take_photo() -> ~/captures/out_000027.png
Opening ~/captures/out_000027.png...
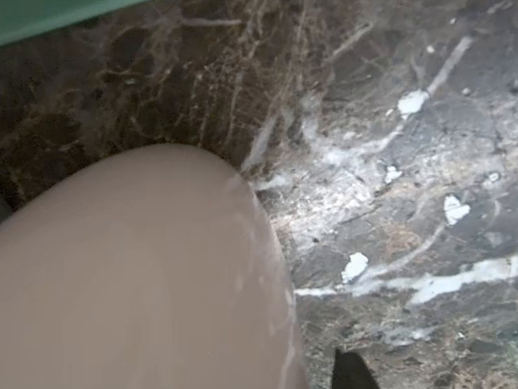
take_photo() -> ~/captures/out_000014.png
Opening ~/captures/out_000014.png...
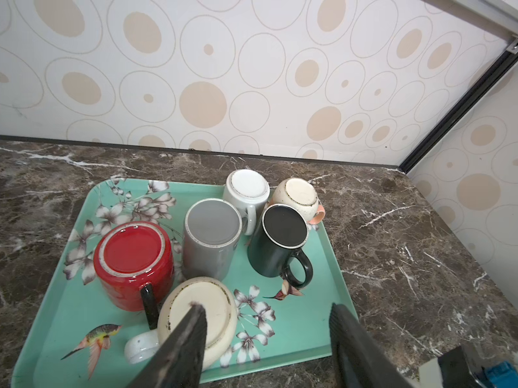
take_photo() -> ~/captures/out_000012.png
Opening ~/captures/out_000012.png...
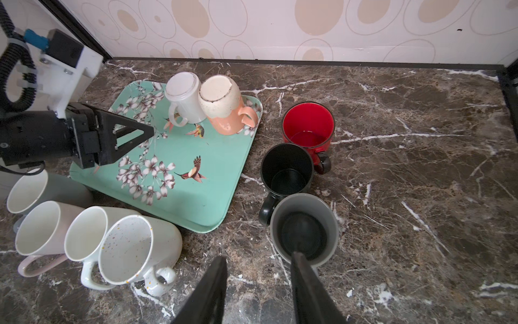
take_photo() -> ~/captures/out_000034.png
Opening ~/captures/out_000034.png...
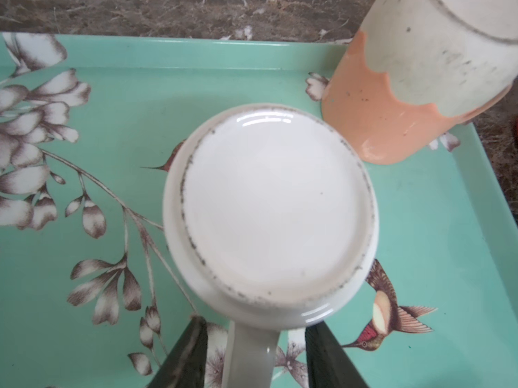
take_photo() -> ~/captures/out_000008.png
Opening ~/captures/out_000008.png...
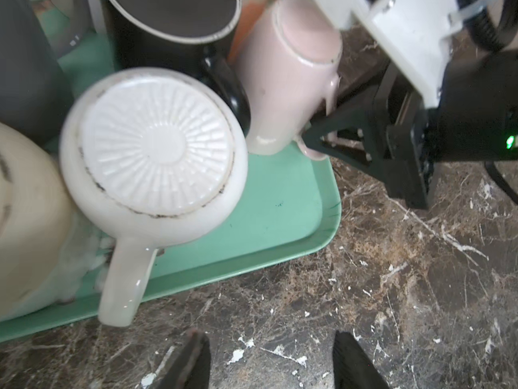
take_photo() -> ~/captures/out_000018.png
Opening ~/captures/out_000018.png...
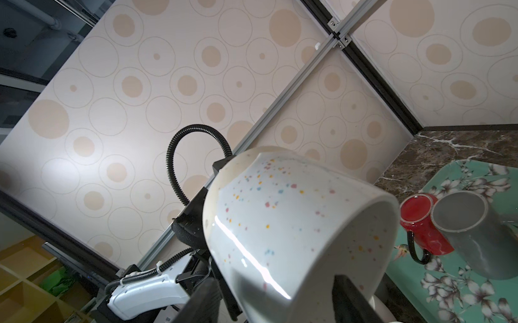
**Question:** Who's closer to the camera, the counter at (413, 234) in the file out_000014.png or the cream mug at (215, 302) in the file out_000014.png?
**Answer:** the cream mug

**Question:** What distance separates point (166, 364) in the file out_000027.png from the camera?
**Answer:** approx. 2.6 inches

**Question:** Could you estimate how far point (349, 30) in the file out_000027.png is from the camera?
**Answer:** approx. 4.8 inches

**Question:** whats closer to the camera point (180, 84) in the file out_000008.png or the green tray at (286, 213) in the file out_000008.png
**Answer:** point (180, 84) in the file out_000008.png

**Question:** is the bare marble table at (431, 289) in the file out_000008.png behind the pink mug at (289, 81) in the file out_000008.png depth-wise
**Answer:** yes

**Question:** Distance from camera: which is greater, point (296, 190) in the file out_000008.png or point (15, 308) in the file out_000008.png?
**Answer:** point (296, 190) in the file out_000008.png

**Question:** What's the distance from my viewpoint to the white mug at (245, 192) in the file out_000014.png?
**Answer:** approx. 15.2 inches

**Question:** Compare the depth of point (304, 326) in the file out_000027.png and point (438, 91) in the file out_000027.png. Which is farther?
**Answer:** point (304, 326) in the file out_000027.png

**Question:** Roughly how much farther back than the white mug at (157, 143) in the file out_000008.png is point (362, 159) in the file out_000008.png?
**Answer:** approx. 2.7 inches

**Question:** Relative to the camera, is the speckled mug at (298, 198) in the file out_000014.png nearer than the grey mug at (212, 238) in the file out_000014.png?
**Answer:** no

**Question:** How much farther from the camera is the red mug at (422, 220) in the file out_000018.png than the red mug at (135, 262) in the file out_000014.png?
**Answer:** 4.1 inches

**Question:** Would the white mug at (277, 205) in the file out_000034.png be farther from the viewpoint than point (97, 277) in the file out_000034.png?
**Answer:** no

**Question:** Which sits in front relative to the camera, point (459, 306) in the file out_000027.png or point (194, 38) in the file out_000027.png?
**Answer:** point (194, 38) in the file out_000027.png

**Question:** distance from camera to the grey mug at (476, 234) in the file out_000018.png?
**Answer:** approx. 10.6 inches

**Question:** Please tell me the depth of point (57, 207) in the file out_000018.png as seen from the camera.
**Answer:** approx. 27.3 inches

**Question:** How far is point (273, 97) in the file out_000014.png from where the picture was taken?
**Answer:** approx. 20.7 inches

